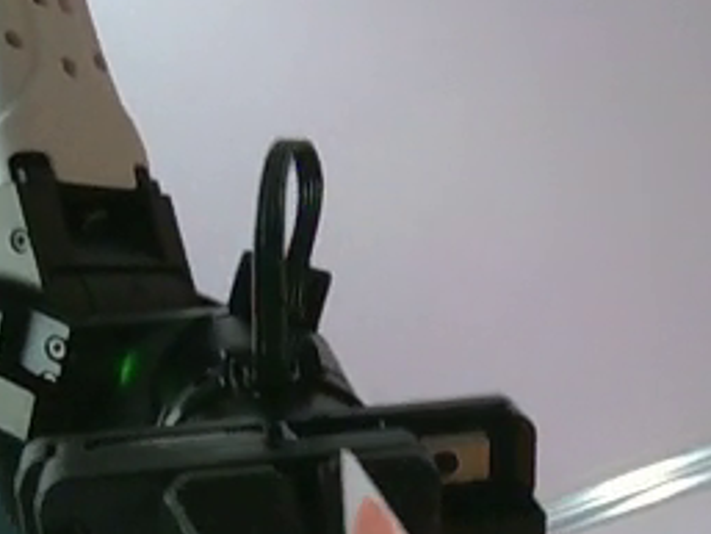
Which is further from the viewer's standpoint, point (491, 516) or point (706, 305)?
point (706, 305)

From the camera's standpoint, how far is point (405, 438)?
20.5cm

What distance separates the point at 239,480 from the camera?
0.616 feet

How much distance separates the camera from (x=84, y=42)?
1.141 feet

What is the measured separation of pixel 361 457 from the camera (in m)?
0.193

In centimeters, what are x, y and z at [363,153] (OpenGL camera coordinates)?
(0.8, 8.0, -80.5)

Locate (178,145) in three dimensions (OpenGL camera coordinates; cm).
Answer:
(-12.5, 8.5, -81.9)

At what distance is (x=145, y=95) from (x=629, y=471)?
0.529 m

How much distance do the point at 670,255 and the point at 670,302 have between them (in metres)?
0.045

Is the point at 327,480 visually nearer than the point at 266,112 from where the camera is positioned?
Yes

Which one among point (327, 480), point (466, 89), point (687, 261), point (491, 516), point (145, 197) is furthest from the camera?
point (687, 261)

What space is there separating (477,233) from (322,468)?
651 millimetres

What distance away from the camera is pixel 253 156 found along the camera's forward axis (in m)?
0.818

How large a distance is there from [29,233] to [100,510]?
0.125 metres

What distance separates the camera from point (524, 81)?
0.754 meters

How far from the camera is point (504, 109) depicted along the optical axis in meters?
0.770

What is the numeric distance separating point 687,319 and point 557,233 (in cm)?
13.4

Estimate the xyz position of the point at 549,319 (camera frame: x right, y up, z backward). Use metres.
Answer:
(0.158, -0.043, -0.873)

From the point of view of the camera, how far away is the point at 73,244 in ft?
1.032

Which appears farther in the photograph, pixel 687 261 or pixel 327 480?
pixel 687 261

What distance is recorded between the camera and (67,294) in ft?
0.997

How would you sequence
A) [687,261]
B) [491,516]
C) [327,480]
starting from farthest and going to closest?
[687,261] → [491,516] → [327,480]

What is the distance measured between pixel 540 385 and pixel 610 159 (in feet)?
0.743
